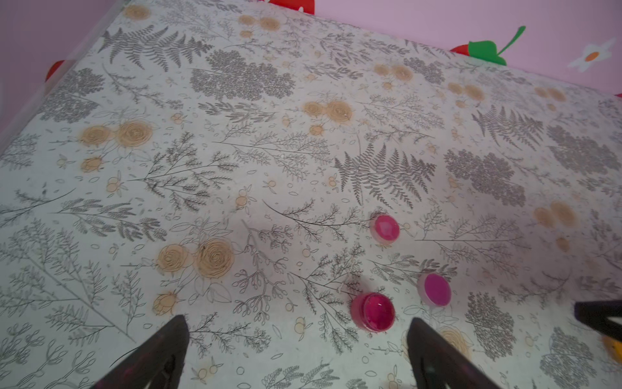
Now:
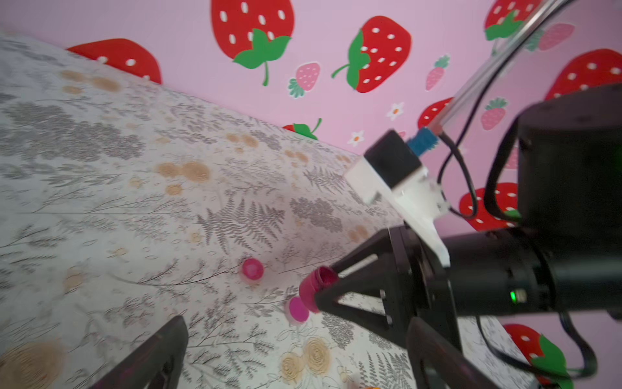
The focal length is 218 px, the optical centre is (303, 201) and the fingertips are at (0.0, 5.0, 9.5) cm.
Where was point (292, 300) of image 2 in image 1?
[429, 276]
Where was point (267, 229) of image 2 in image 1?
[409, 185]
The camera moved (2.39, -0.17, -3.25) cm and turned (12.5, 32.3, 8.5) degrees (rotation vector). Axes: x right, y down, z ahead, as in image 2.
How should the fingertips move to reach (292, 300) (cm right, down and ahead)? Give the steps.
In image 1: (429, 276)
Lens distortion: small
With the camera's turn undone = (429, 276) rotated by (-12.5, -32.3, -8.5) degrees = (311, 308)
Parallax in x = 311 - 292 = 19 px
Pixels from centre = 311 - 303 = 8 px
Depth = (focal length * move right - pixels from centre * move ahead) / parallax = (218 * 2.39 - 8 * (-3.25)) / 19 = (521.02 - (-26)) / 19 = 547.02 / 19 = 28.8 cm
Right of the camera ~ -1.5 cm
Down from the camera ~ 12.3 cm
Offset = (right, down, depth) - fingertips = (-1.5, 12.3, 28.8) - (0.0, 5.0, 9.5) = (-1.5, 7.3, 19.3) cm
Between the fingers? no
